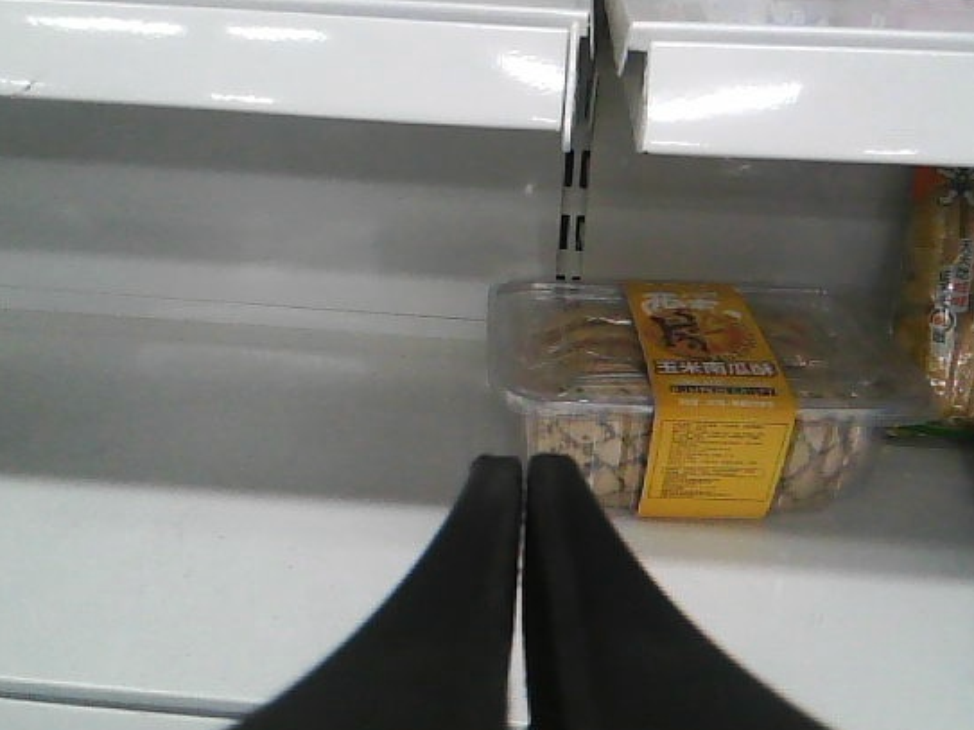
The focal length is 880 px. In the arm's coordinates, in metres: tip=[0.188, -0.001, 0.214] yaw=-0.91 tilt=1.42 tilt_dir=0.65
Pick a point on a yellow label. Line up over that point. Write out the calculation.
Yellow label: at (707, 399)
Going straight down, the gripper lands: below the picture
Gap right in the picture ≈ 0.106 m
Gap up in the picture ≈ 0.278 m
Picture right, in the arm's axes = (cos(yaw), sin(yaw)) = (cos(-0.91), sin(-0.91)) = (0.614, -0.790)
Picture up, in the arm's axes = (-sin(yaw), cos(yaw)) = (0.790, 0.614)
Move = gap right * picture right + gap up * picture up = 0.106 * (0.614, -0.790) + 0.278 * (0.790, 0.614) = (0.285, 0.087) m
New position = tip + move = (0.188, -0.001) + (0.285, 0.087) = (0.473, 0.086) m
Distance to move = sqrt(0.285^2 + 0.087^2) = 0.298 m
Lined up before the move (within 0.02 m)? 0.298 >= 0.02, so no
